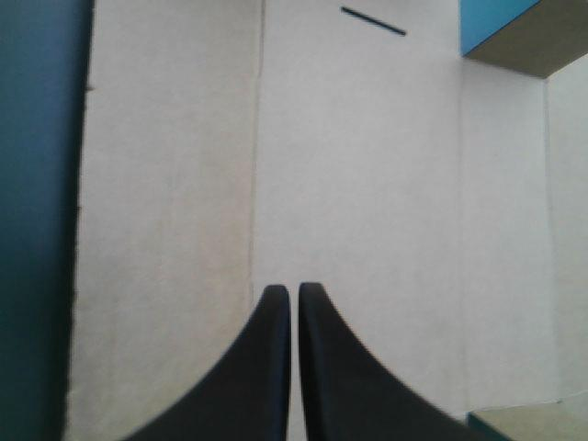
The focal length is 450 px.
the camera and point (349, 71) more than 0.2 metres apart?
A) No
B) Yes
B) Yes
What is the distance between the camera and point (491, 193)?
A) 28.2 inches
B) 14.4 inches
B) 14.4 inches
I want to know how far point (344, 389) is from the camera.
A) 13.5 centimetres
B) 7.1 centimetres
B) 7.1 centimetres
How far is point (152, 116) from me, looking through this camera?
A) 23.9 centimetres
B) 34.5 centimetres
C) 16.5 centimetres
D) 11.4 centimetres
A) 23.9 centimetres
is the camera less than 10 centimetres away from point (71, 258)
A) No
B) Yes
A) No
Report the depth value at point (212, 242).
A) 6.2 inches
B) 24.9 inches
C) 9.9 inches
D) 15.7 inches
C) 9.9 inches
